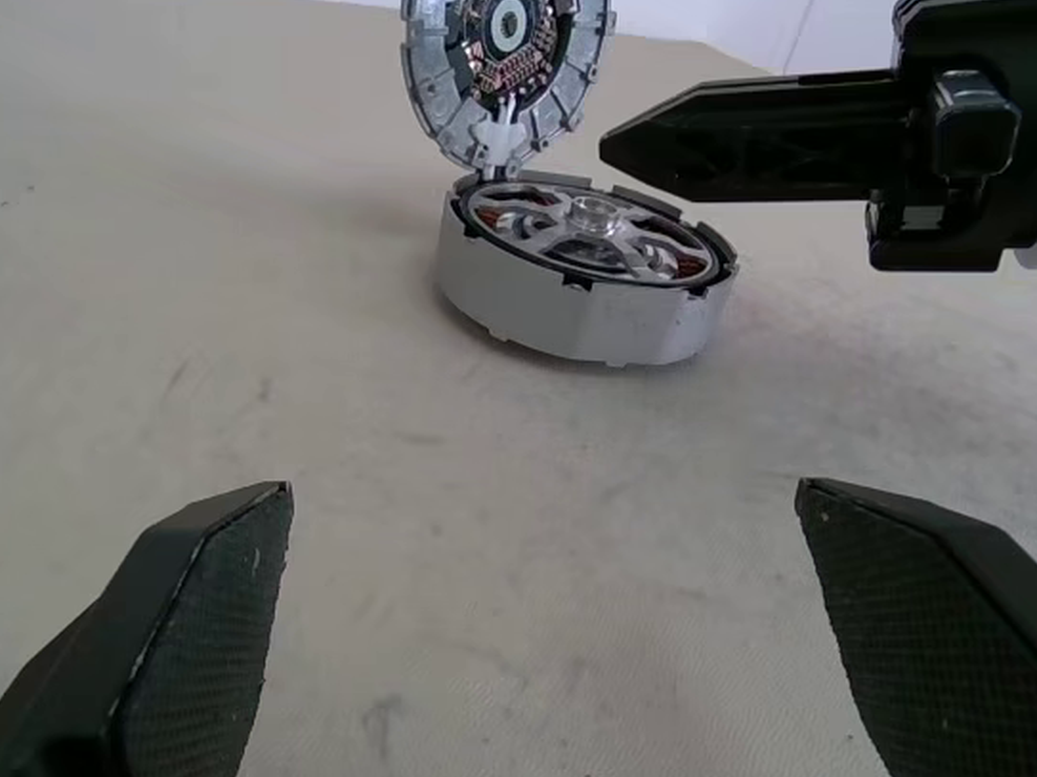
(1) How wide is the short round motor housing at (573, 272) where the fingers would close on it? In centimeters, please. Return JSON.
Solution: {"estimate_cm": 8.8}
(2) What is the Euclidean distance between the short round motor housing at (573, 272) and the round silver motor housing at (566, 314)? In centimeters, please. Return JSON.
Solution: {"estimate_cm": 1.2}
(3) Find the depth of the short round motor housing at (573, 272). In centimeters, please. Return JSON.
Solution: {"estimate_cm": 20.9}
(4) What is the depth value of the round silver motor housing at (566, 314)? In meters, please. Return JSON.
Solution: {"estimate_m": 0.213}
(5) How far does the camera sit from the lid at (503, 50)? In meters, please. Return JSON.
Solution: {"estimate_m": 0.239}
